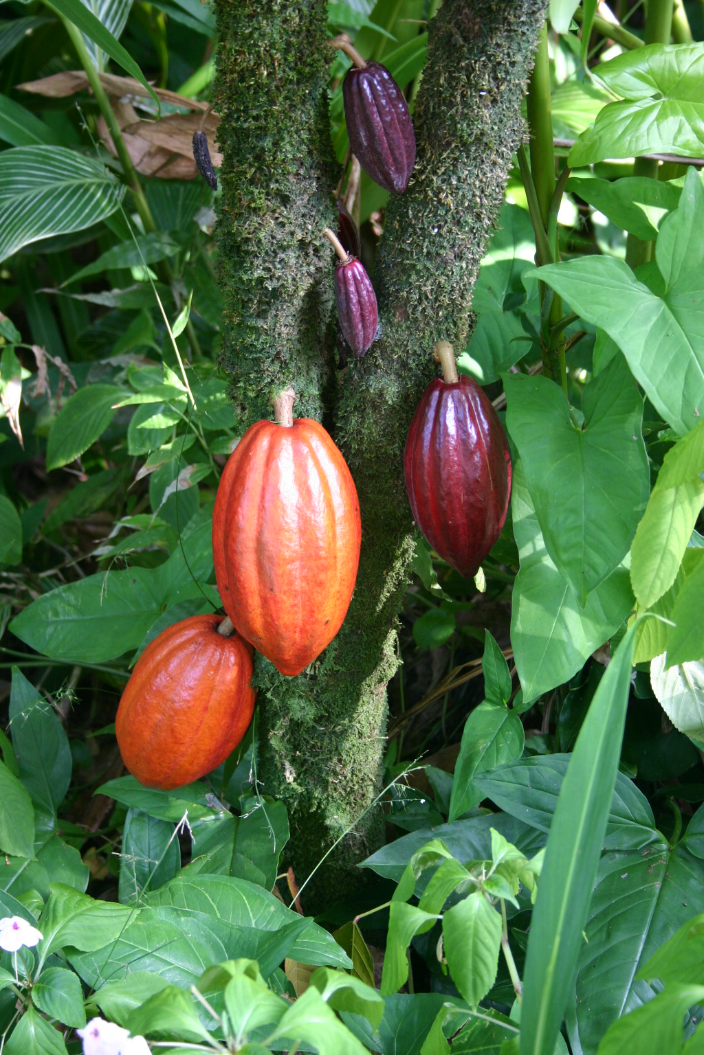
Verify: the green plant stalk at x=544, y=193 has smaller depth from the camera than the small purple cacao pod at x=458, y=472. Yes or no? no
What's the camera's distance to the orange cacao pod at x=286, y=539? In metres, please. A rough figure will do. The depth is 0.73 metres.
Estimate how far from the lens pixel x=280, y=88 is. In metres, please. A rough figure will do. Close to 0.71 metres.
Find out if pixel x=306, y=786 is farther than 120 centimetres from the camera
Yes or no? no
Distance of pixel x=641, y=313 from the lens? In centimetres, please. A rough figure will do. 71 centimetres from the camera.
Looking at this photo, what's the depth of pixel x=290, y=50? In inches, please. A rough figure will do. Roughly 28 inches.
